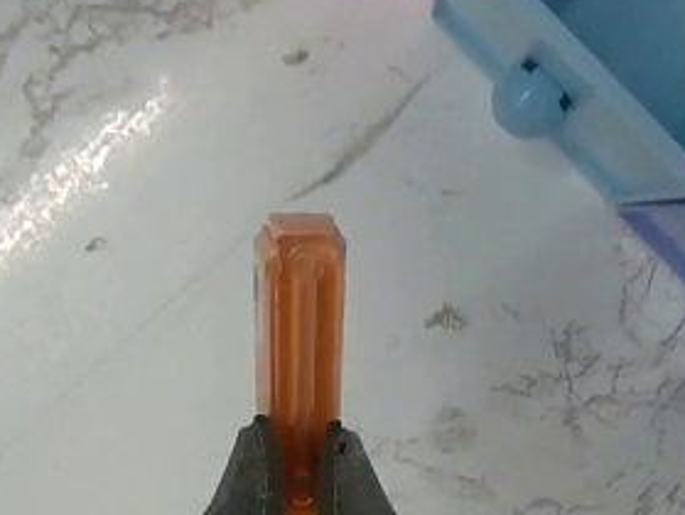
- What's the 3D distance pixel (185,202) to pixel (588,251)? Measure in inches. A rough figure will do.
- Approx. 5 inches
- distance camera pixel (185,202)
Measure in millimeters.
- Approx. 276 millimeters
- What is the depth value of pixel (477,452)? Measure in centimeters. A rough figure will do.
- Approx. 27 centimeters
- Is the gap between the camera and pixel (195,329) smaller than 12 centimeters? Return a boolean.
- False
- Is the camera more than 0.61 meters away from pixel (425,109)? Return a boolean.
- False
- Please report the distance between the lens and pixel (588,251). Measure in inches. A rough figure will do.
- Approx. 11 inches
